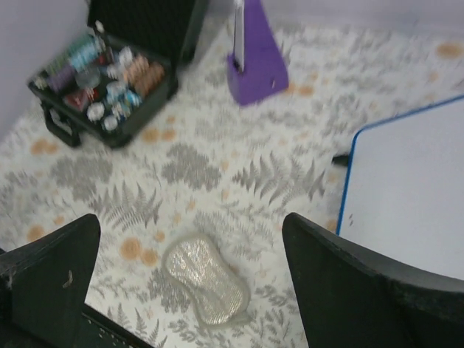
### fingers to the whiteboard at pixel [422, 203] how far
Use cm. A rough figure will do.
approximately 35cm

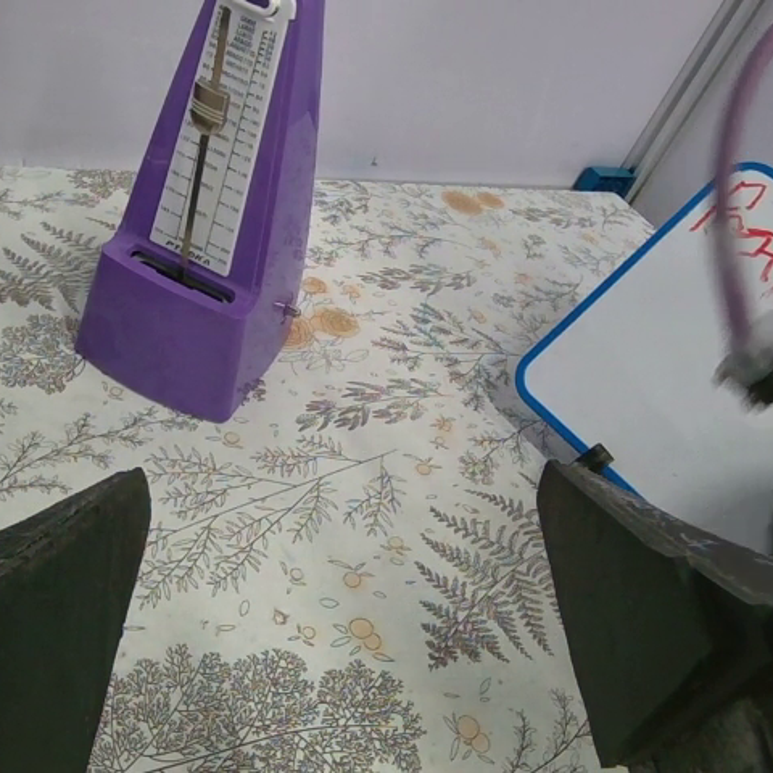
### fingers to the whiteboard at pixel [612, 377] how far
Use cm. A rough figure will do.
approximately 31cm

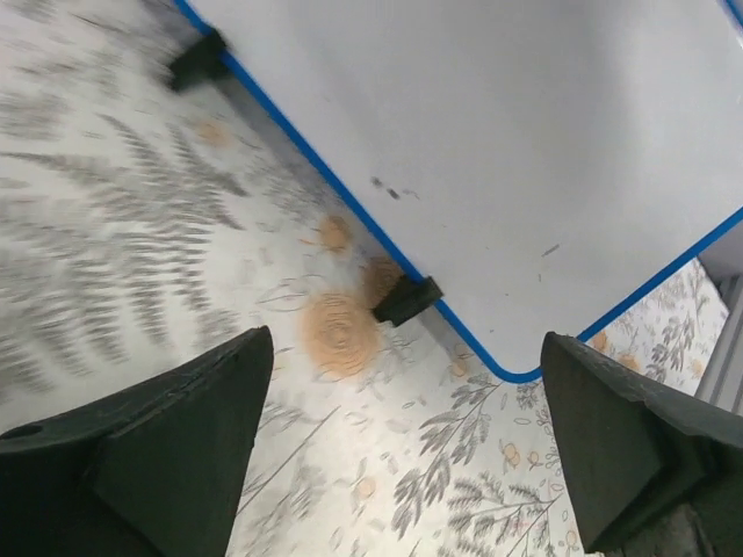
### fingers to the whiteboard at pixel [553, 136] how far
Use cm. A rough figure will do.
approximately 16cm

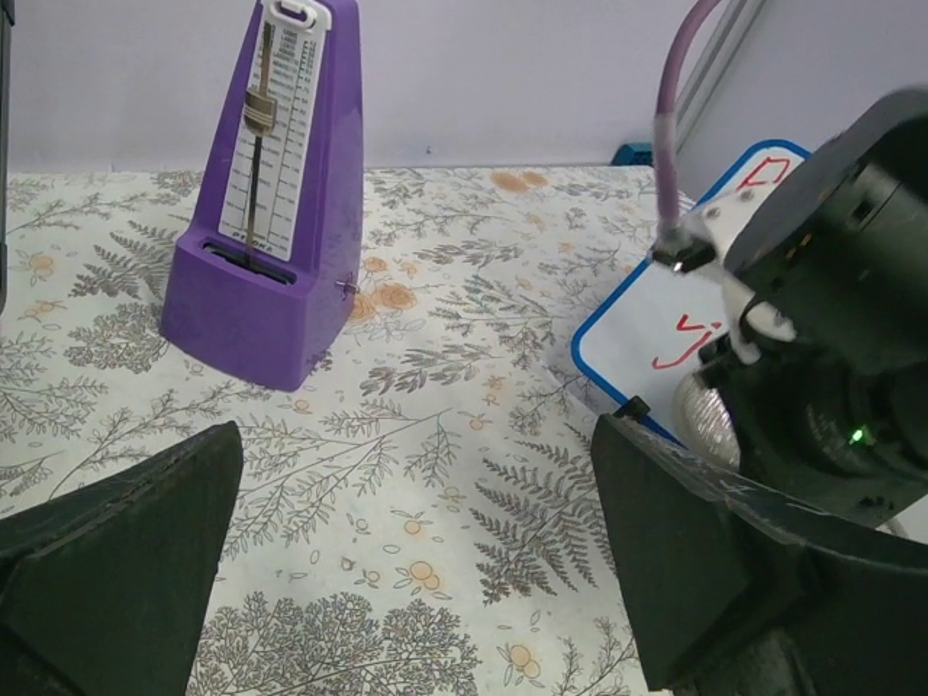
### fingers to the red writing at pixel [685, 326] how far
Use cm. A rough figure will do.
approximately 31cm

